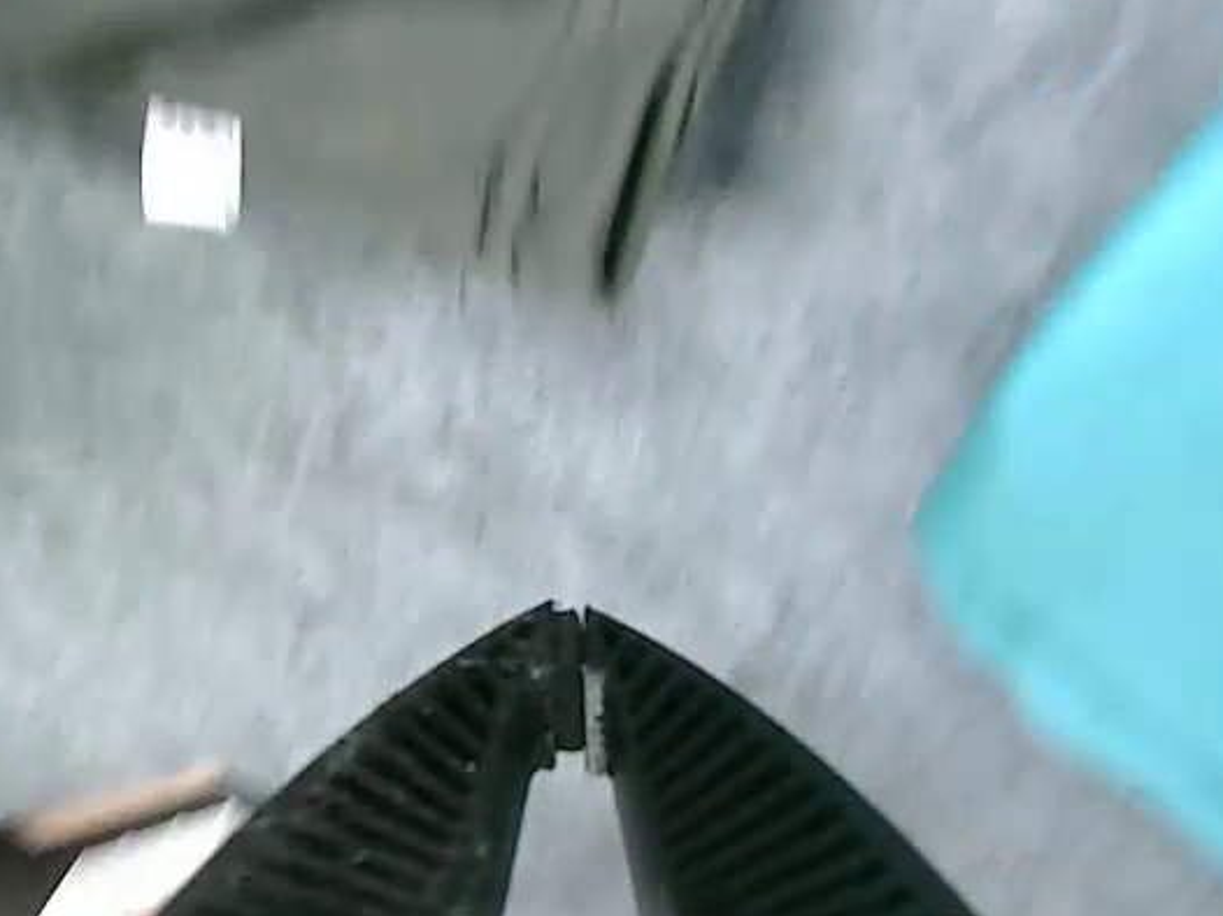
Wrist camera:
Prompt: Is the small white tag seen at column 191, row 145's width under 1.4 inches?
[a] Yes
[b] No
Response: a

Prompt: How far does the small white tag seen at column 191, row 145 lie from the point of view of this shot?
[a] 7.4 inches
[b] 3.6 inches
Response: a

